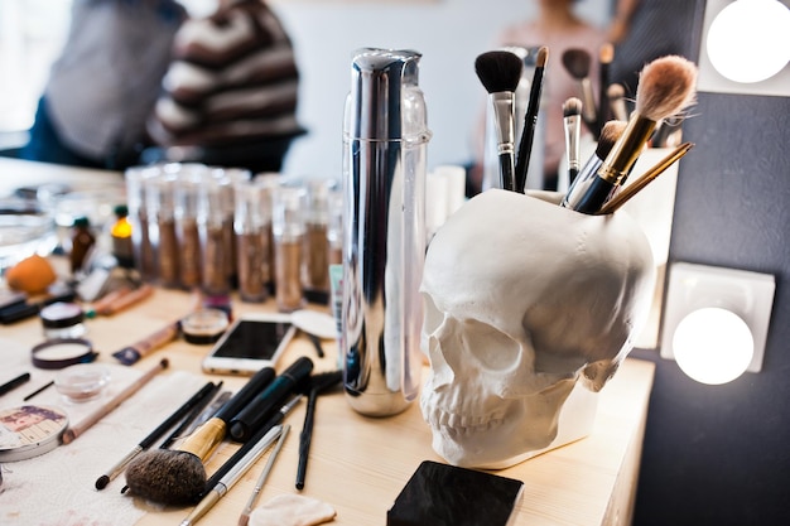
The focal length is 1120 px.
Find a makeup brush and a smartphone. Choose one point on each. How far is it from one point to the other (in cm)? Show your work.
Makeup brush: at (642, 122), depth ≈ 70.8 cm
Smartphone: at (250, 344), depth ≈ 96.9 cm
Difference in the image plane ≈ 32.4 cm
Depth difference = 96.9 - 70.8 = 26.1 cm
Straight-line distance = sqrt(difference in the image plane^2 + depth difference^2) = sqrt(32.4^2 + 26.1^2) = 41.6 cm
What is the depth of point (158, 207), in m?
1.119
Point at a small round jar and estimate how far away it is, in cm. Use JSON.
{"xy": [82, 382], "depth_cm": 87.9}
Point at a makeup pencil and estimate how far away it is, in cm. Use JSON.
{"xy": [154, 435], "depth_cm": 82.6}
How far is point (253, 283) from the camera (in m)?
1.094
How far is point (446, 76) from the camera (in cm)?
105.6
